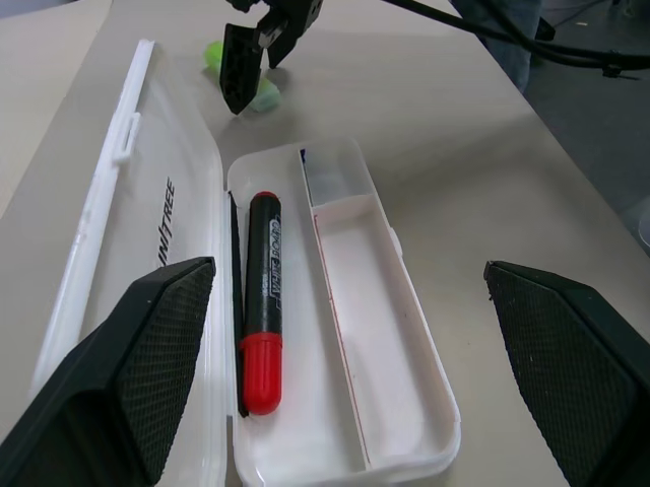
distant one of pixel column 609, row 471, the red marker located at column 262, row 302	The red marker located at column 262, row 302.
